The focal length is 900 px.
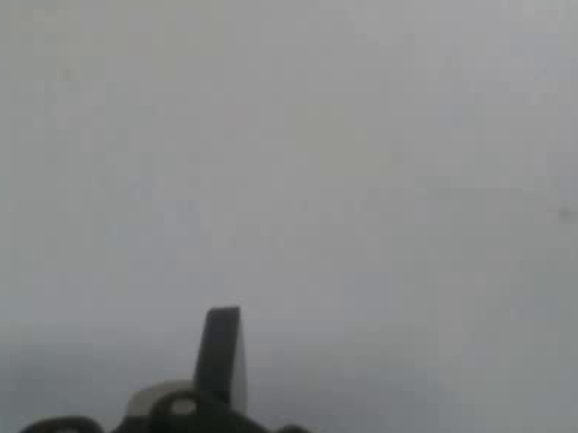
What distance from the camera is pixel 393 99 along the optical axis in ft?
1.058

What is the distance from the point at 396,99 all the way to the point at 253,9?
6.1 cm

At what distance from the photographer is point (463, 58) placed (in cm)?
32.0

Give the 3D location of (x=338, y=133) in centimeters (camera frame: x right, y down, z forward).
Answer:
(1.8, -3.0, 32.5)

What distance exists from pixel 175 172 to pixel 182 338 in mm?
62

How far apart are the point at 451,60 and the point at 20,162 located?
6.37 inches

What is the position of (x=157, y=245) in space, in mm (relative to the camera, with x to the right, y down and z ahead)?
(-49, 11, 334)

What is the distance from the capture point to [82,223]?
1.099ft

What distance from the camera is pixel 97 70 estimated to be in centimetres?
32.7

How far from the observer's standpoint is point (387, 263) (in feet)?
1.082

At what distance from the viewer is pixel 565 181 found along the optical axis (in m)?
0.323

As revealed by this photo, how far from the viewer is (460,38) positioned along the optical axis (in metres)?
0.319

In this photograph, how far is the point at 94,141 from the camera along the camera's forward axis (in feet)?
1.085

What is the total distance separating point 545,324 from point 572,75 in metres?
0.089

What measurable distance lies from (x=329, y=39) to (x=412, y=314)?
0.342 ft

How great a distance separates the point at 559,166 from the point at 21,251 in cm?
19.9

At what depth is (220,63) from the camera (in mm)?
325

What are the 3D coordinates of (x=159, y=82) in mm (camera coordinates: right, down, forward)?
(-47, -49, 327)
